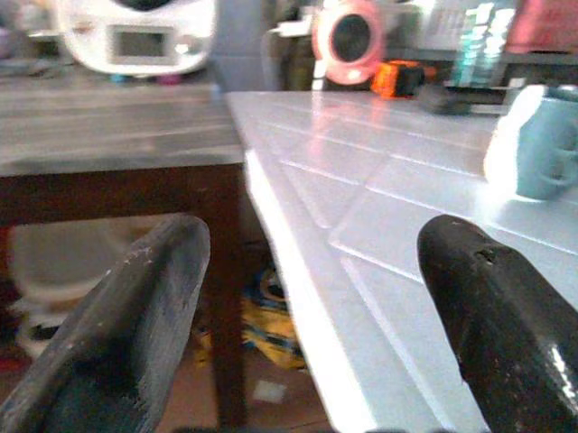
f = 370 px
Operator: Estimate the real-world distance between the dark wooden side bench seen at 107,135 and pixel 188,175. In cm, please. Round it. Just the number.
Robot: 11
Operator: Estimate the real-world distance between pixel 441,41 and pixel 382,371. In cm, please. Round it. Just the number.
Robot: 77
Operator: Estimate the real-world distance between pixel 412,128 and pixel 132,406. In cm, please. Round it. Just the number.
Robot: 54
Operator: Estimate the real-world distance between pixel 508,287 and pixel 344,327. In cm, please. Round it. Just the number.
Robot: 13
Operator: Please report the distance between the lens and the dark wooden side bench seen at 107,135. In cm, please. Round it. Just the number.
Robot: 44
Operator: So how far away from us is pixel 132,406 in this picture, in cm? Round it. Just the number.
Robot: 6
